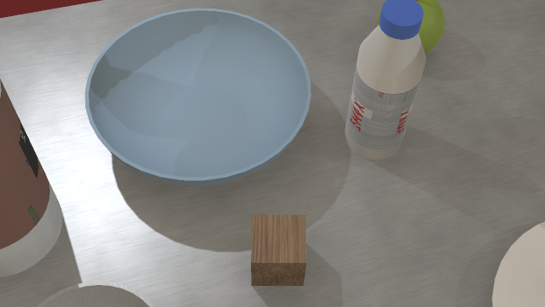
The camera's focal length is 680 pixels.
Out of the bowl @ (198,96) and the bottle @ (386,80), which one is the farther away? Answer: The bowl
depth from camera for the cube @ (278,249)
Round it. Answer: 0.49m
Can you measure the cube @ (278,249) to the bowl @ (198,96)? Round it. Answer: 0.19m
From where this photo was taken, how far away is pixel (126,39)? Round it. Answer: 0.60m
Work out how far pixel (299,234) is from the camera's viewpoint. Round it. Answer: 0.50m
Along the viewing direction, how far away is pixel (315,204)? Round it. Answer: 0.56m
